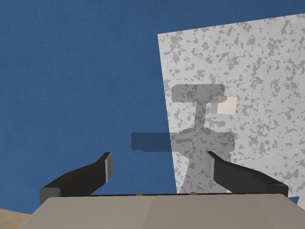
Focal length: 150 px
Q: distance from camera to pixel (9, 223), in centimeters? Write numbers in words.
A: one hundred five centimetres
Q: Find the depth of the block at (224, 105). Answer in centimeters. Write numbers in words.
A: twenty-five centimetres
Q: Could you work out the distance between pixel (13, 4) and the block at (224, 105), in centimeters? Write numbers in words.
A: forty-one centimetres
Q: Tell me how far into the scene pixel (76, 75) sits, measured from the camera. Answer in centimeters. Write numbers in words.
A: twenty-eight centimetres
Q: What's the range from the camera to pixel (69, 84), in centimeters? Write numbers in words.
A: twenty-eight centimetres
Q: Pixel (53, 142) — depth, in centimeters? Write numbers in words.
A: twenty-nine centimetres
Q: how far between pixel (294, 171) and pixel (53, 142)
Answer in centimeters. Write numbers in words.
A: forty-seven centimetres
